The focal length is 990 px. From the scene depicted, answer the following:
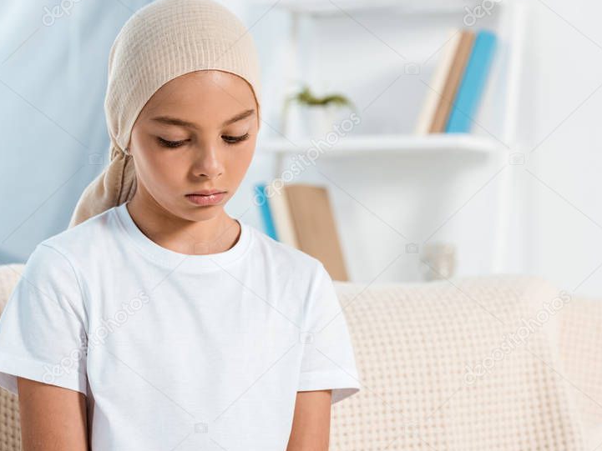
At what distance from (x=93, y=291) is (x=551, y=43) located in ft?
5.25

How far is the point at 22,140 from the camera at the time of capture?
2.02 meters

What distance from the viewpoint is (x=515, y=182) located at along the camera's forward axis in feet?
7.71

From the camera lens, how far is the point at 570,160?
2278mm

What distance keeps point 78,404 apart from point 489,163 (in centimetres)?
156

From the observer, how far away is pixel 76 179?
84.3 inches

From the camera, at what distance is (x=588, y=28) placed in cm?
226

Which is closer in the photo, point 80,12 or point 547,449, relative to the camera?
point 547,449

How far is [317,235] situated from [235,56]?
1.36m

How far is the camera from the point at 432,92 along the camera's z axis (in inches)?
89.4

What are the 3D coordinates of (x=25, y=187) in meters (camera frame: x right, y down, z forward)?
(-0.57, -0.08, 2.03)

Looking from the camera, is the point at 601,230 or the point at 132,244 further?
the point at 601,230

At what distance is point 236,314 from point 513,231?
4.68 feet

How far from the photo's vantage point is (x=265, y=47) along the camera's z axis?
2.59m

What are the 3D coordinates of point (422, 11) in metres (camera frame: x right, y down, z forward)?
(0.30, -0.53, 2.43)

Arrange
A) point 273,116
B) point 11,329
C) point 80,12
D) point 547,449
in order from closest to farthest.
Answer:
point 11,329 < point 547,449 < point 80,12 < point 273,116

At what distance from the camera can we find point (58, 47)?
82.8 inches

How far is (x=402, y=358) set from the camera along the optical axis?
1.36 metres

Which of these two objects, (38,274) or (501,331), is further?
(501,331)

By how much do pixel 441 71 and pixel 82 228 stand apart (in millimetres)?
1387

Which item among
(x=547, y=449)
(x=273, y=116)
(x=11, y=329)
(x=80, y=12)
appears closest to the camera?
(x=11, y=329)

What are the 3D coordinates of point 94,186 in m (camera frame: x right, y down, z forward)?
(-0.24, -0.05, 1.15)

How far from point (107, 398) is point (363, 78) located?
64.8 inches
